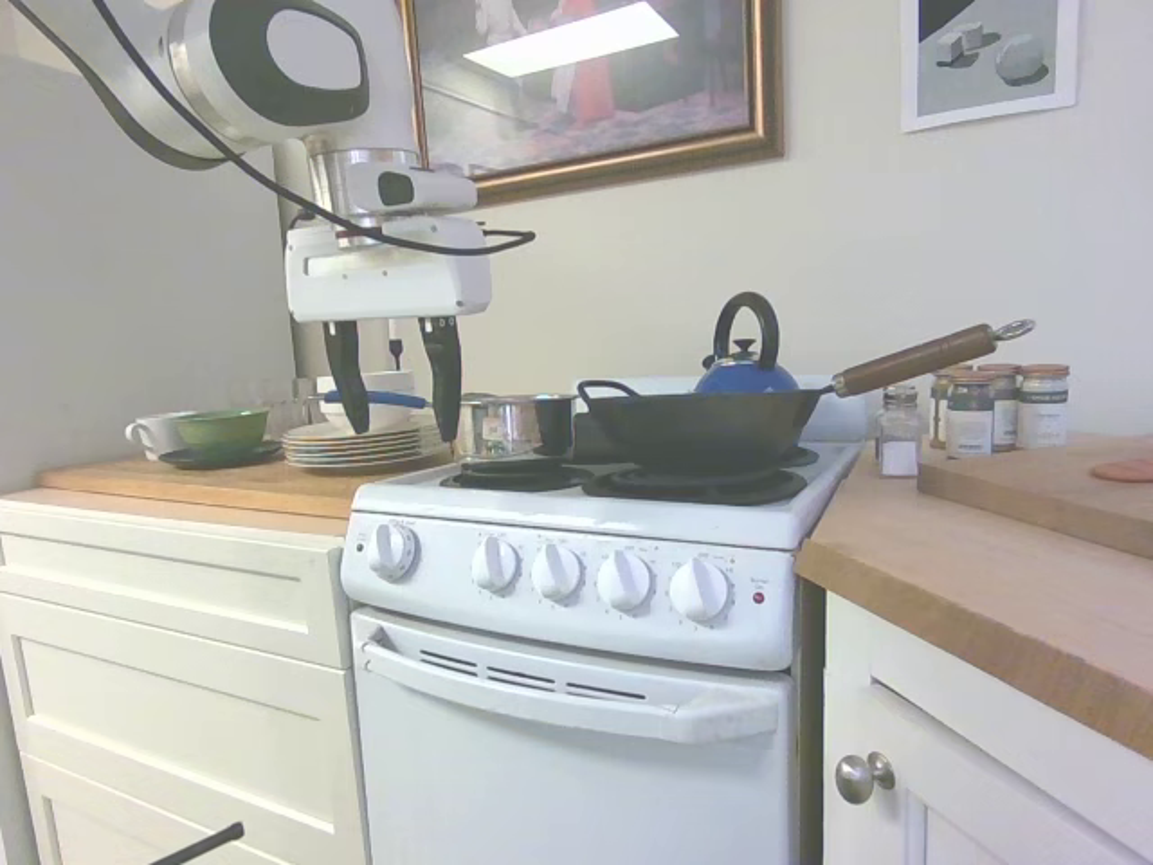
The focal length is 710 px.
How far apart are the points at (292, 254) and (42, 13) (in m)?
0.215
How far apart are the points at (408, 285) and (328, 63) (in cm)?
15.6
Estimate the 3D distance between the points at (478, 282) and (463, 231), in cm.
3.8
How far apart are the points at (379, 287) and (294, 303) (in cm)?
10.3
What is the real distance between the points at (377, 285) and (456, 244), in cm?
8.7
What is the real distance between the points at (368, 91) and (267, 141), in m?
0.077
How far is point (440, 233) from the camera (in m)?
0.515
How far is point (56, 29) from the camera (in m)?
0.456
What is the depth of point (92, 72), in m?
0.481
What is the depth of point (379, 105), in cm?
52.4
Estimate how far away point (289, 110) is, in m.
0.456
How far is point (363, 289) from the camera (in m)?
0.574
